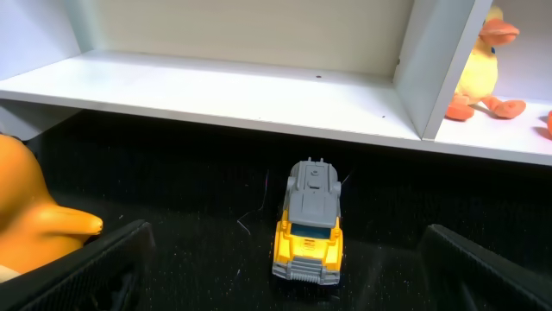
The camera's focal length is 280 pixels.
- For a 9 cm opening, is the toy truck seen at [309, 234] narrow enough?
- Yes.
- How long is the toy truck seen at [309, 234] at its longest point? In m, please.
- 0.111 m.
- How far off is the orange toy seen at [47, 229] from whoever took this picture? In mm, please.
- 202 mm.
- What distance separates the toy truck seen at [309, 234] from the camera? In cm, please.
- 23.3 cm.
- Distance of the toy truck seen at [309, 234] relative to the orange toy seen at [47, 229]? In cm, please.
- 19.8 cm.
